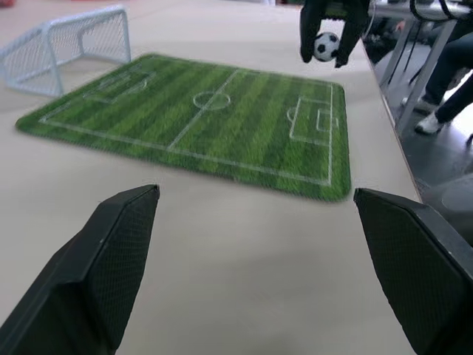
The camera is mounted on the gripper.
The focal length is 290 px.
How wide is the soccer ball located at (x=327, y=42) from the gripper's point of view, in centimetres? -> Best guess: 1.8 cm.
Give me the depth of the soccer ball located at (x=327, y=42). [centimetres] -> That's 23.6 cm.
